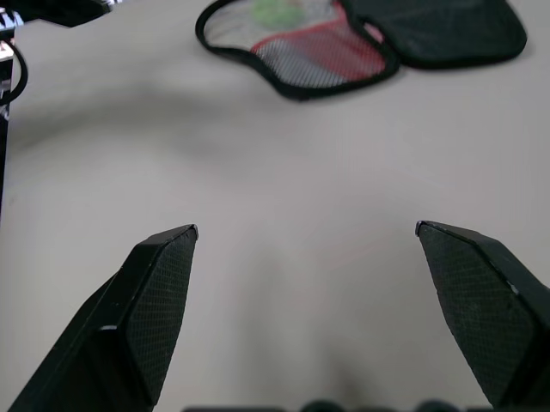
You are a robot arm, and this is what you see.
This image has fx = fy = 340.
1. Find the distance between the open case at (345, 38) and the camera.
A: 33 centimeters B: 17 centimeters C: 64 centimeters
A: 33 centimeters
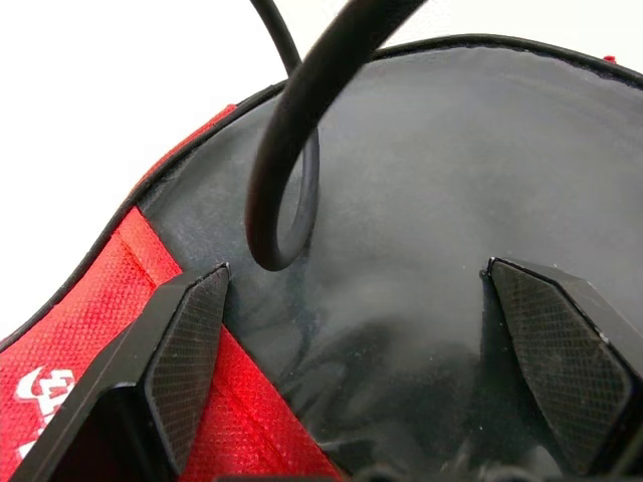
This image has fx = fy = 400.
2. Find the distance between the spot at pixel (125, 265) and the camera.
A: 5 centimeters B: 10 centimeters C: 22 centimeters
B: 10 centimeters
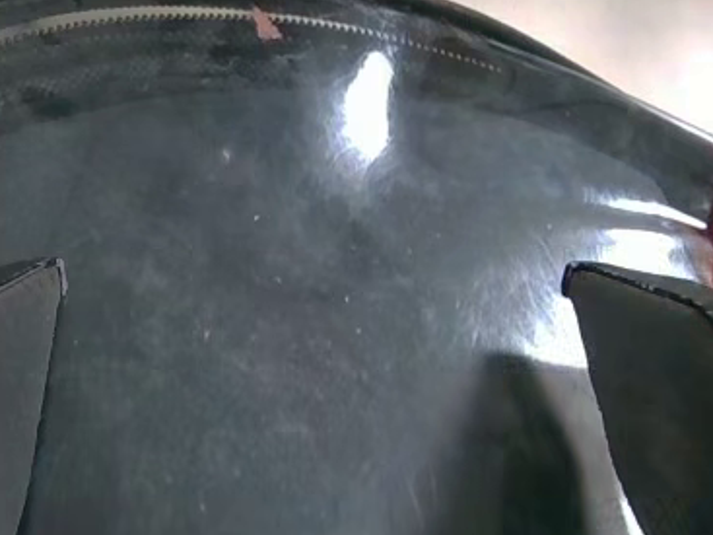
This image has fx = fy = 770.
3. Find the distance between the zip teeth at (214, 12) and the camera.
A: 13 centimeters B: 8 centimeters
A: 13 centimeters
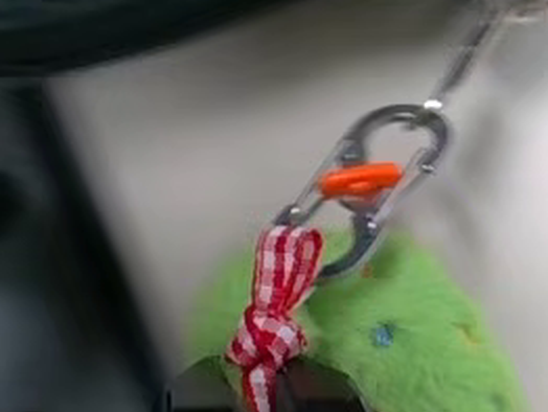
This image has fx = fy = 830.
4. Find the distance between the spot at pixel (180, 162) and the camera.
A: 29 centimeters B: 12 centimeters C: 19 centimeters
B: 12 centimeters
